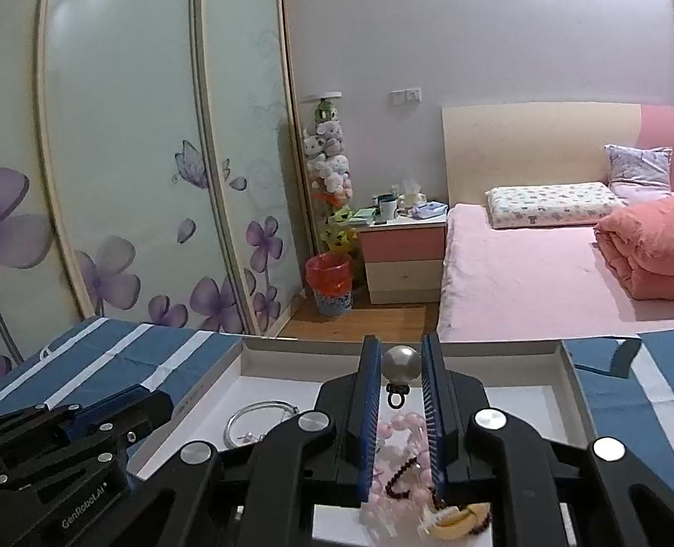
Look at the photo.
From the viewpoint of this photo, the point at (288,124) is 2.19 meters away.
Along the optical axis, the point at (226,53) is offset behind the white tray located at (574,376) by 1.30 meters.
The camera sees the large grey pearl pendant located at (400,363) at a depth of 0.12 meters.
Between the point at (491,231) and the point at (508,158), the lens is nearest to the point at (491,231).
